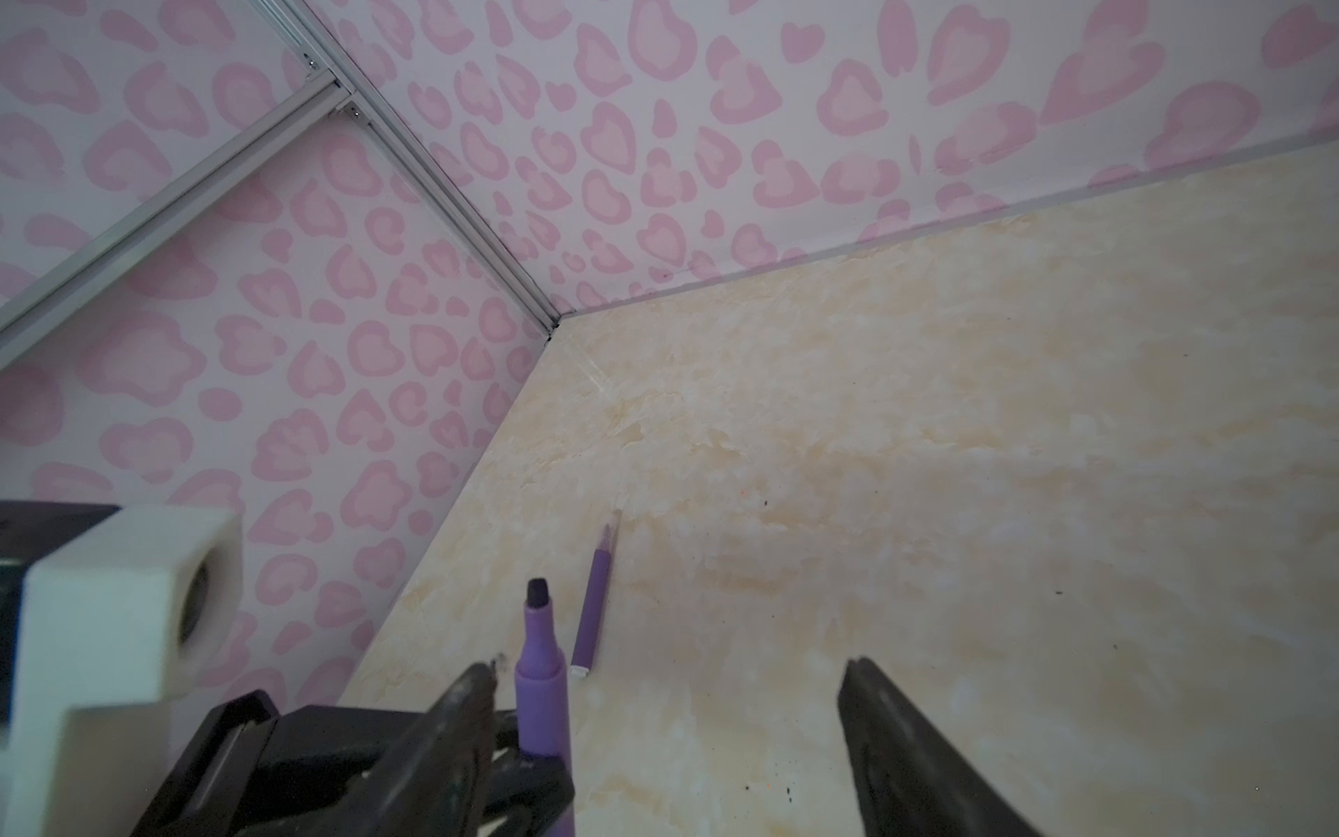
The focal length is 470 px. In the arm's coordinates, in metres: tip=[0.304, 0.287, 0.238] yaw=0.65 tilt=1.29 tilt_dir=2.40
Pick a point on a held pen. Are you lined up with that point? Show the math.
Held pen: at (539, 674)
Where the gripper would land if lowered straight down: (896, 817)
Gap right in the image ≈ -0.049 m
Gap up in the image ≈ 0.015 m
Image right, in the arm's axes = (cos(yaw), sin(yaw)) = (cos(0.65), sin(0.65)) = (0.796, 0.605)
Image up, in the arm's axes = (-sin(yaw), cos(yaw)) = (-0.605, 0.796)
Move = gap right × image right + gap up × image up = -0.049 × (0.796, 0.605) + 0.015 × (-0.605, 0.796) = (-0.048, -0.018) m
Target = tip + move = (0.304, 0.287) + (-0.048, -0.018) = (0.256, 0.269) m
Distance to move = √((-0.048)² + (-0.018)²) = 0.051 m
Lined up (within 0.02 m)? 0.051 ≥ 0.02, so no
